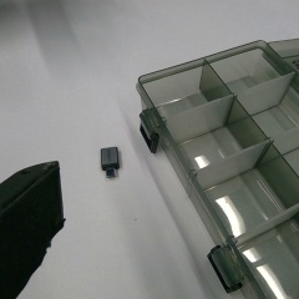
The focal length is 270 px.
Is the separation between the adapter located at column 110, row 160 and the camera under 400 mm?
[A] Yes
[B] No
A
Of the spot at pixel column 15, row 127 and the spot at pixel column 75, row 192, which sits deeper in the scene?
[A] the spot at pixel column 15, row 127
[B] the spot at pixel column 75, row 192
A
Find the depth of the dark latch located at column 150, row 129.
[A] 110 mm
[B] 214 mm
B
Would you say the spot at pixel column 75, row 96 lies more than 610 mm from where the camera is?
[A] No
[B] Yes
A
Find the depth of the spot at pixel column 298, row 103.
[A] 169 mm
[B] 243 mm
B
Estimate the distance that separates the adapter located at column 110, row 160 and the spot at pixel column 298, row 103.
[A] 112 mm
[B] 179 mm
B
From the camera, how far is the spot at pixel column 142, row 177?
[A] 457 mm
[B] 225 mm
B
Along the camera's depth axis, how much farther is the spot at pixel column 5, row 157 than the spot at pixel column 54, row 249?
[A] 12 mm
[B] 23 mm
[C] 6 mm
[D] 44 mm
D
